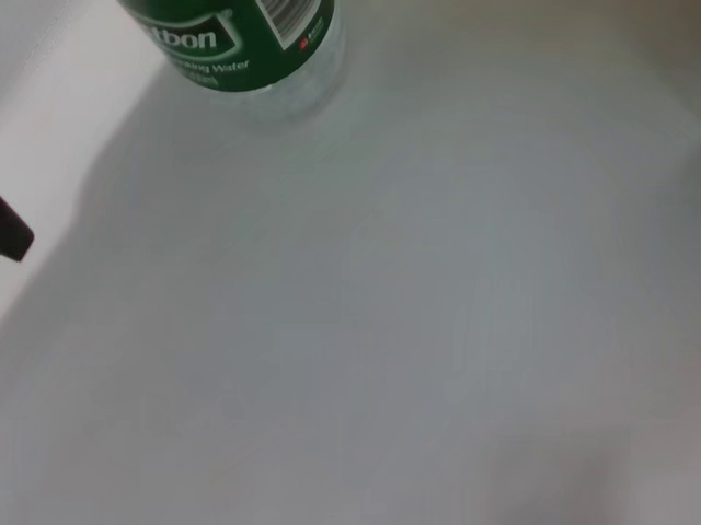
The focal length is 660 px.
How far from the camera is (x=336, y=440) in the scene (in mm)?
206

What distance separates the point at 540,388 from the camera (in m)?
0.20

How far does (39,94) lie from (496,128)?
17.3 cm

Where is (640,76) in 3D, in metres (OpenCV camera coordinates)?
(0.090, -0.060, 0.214)

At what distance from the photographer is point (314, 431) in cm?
20.7

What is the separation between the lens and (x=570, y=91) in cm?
21.8

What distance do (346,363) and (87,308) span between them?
0.10 m

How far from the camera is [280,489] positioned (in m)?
0.20

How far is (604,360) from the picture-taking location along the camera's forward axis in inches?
7.73

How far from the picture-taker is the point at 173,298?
22.7 cm

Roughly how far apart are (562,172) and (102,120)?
0.546ft

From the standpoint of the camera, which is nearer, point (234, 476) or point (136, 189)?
point (234, 476)

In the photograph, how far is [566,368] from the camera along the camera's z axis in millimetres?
198

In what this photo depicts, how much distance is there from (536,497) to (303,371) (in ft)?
0.26

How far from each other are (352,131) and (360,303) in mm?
61

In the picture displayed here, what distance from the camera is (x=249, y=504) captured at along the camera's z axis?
0.677 feet

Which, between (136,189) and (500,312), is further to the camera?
(136,189)

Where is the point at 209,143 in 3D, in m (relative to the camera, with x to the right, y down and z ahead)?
(-0.053, -0.043, 0.239)

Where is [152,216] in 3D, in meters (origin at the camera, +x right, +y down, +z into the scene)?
(-0.073, -0.017, 0.236)

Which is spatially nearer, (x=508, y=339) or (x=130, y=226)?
(x=508, y=339)

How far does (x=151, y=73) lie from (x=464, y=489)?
0.18 meters
